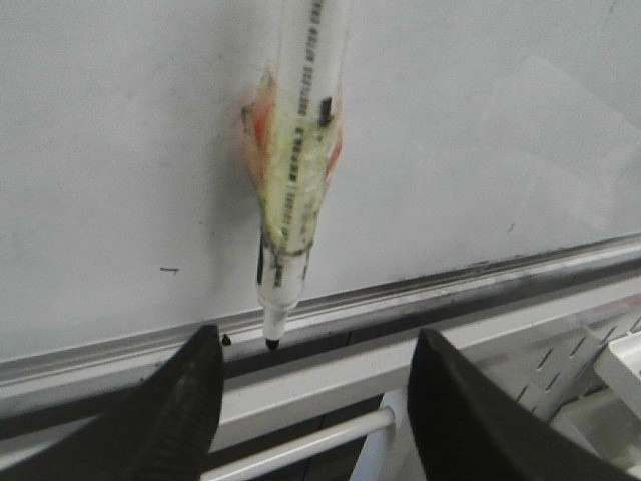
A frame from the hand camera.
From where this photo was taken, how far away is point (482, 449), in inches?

2.8 in

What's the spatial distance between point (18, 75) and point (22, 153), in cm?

1.8 cm

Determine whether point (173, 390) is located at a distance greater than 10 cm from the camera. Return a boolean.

false

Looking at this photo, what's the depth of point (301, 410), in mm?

229 mm

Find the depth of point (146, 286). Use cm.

14.7 cm

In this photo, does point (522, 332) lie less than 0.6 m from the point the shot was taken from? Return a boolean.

true

